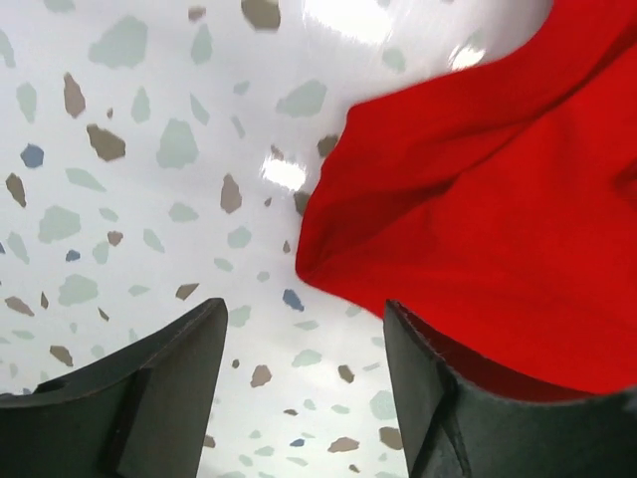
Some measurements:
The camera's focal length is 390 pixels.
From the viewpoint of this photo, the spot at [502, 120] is 16 cm away.
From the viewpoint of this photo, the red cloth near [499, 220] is 18 cm away.
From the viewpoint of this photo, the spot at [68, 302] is 25 cm away.
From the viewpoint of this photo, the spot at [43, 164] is 22 cm away.
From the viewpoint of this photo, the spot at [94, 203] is 22 cm away.
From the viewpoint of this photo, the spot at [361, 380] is 24 cm away.
